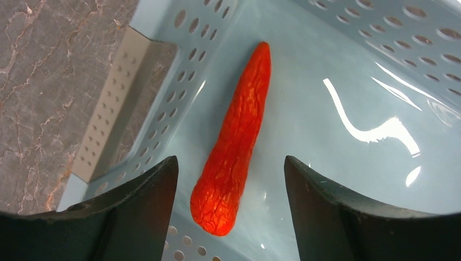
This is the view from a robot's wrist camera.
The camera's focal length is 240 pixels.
The lateral offset of the basket @ (362, 116) from the gripper fingertips is 0.091 metres to the right.
The basket @ (362, 116) appears at a camera distance of 0.162 metres.
